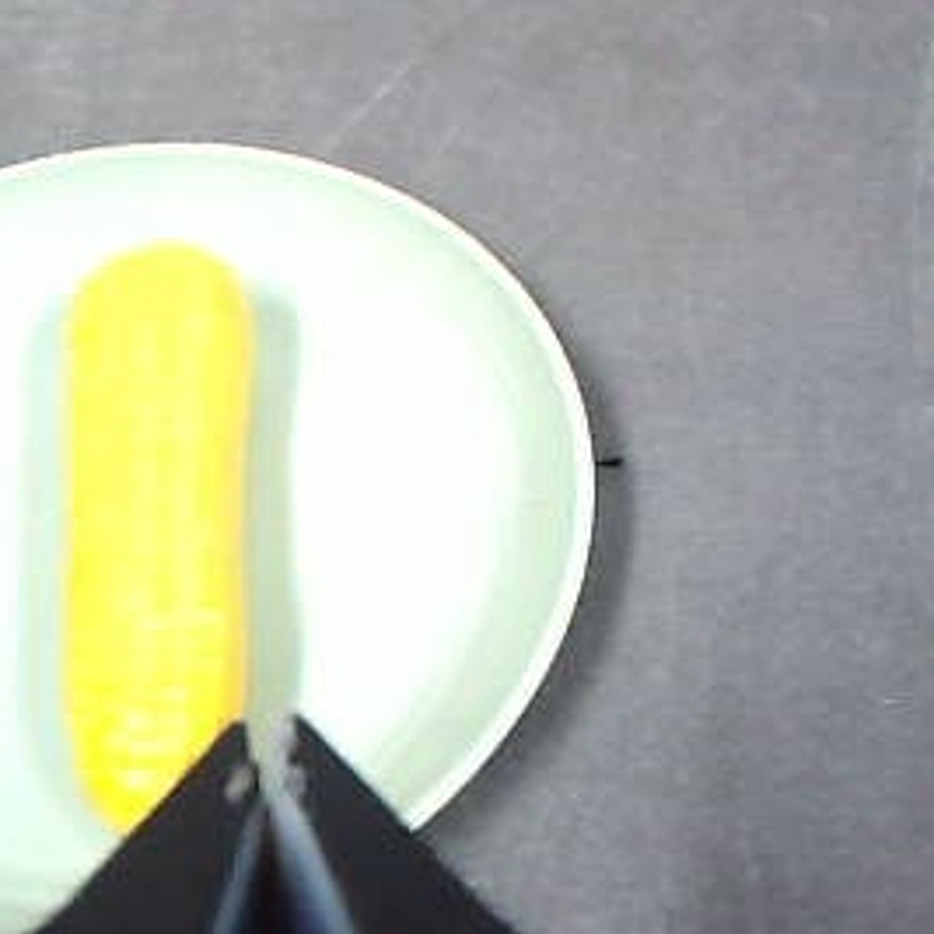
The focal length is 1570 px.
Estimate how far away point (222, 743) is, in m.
0.123
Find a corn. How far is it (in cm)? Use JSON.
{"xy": [159, 320], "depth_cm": 32.7}
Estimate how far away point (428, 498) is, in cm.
33.2
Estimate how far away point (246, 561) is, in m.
0.331
